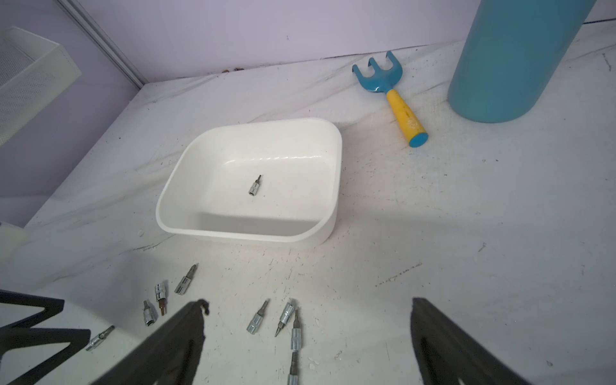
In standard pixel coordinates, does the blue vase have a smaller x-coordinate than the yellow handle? no
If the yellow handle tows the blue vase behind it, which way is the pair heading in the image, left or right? left
